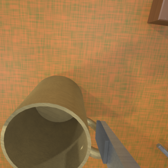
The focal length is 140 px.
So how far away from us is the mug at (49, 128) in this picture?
Around 8.4in.
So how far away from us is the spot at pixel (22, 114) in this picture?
Around 6.6in.
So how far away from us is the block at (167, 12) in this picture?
Around 7.1in.
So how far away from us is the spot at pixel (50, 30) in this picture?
Around 7.9in.
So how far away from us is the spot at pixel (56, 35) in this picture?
Around 8.0in.
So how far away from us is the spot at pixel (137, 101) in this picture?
Around 9.4in.
